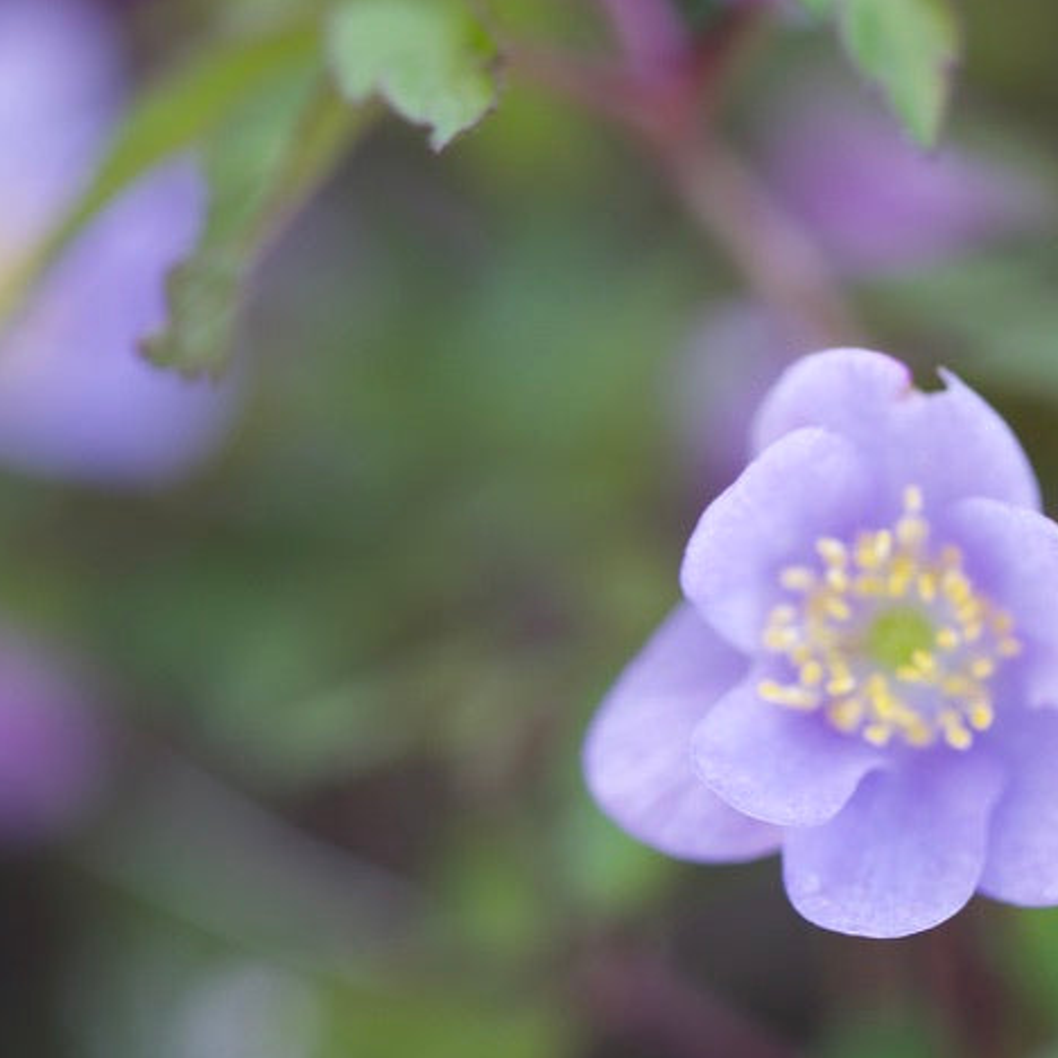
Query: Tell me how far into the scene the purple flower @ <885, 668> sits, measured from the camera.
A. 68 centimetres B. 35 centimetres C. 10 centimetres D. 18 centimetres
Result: D.
